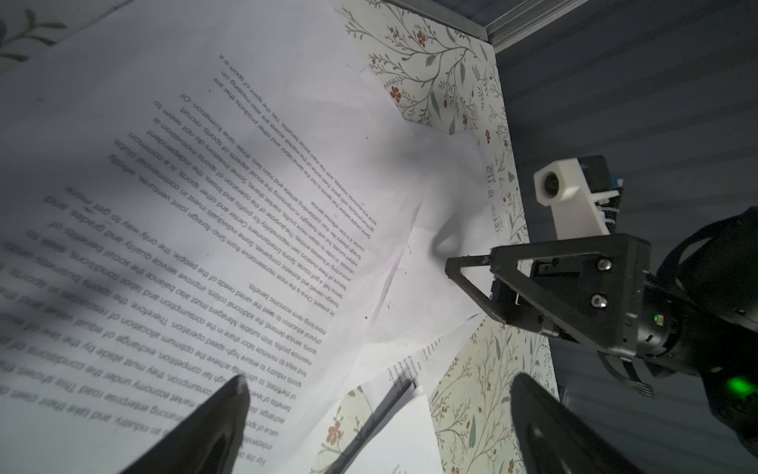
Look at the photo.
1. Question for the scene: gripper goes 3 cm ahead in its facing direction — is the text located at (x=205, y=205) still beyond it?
Yes.
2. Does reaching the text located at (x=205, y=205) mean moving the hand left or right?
left
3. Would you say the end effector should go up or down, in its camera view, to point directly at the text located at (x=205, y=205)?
up
